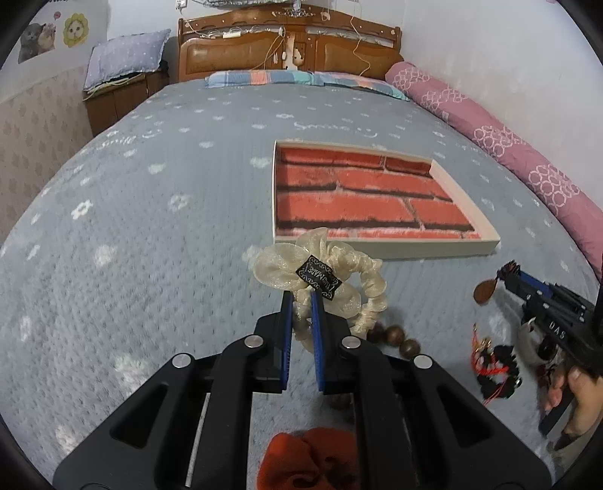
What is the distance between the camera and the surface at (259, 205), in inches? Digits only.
11.9
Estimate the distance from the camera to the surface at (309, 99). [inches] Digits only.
32.9
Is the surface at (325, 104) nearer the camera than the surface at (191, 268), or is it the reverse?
surface at (191, 268)
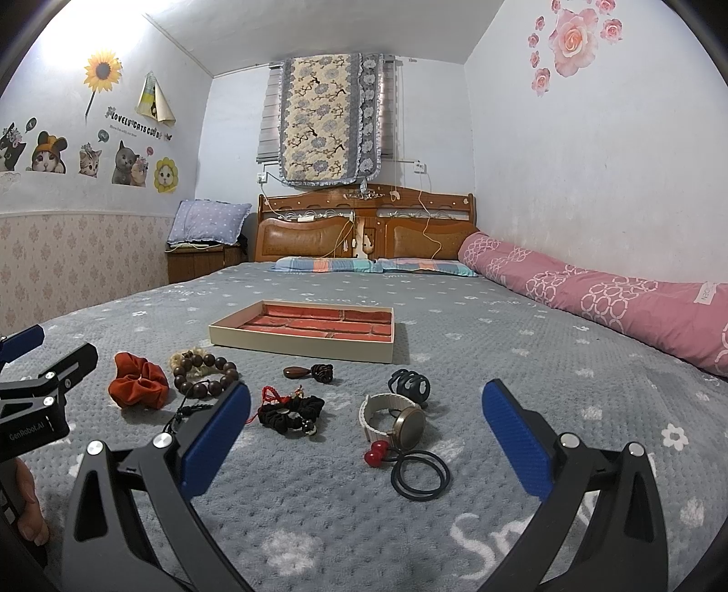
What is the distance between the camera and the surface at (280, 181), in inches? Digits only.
85.1
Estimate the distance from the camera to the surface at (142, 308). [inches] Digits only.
24.9
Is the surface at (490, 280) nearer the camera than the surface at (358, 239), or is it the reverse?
surface at (490, 280)
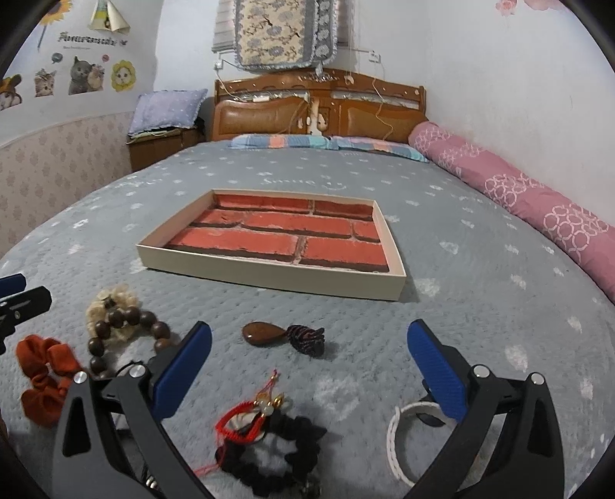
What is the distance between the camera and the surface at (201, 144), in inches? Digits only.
60.4
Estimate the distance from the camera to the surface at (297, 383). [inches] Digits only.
6.4
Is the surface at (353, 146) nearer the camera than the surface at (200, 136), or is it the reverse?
surface at (353, 146)
